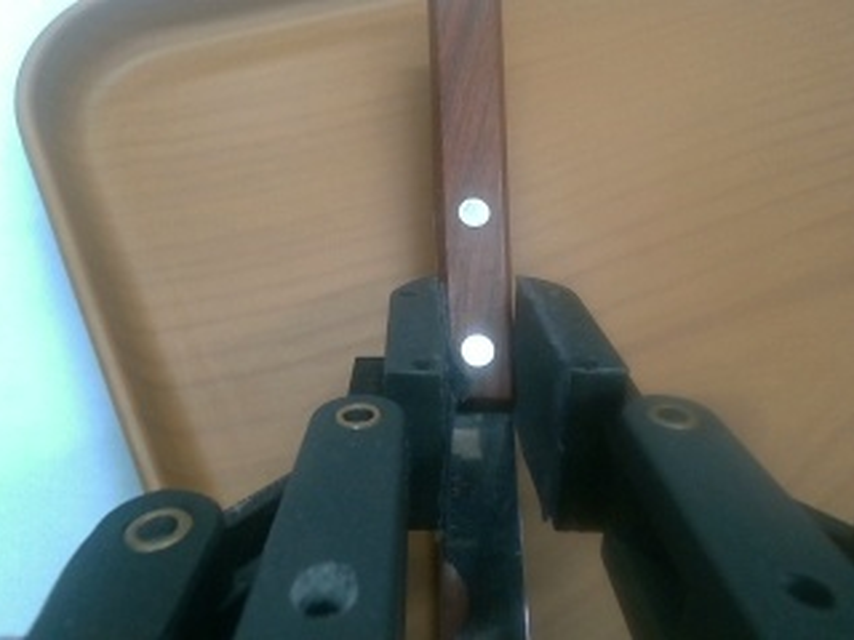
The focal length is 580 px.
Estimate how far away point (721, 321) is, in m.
0.14
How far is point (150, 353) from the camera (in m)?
0.11
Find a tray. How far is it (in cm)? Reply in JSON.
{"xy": [745, 140], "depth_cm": 16.2}
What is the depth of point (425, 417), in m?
0.08
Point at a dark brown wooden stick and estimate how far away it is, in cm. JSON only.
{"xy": [471, 225], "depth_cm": 10.1}
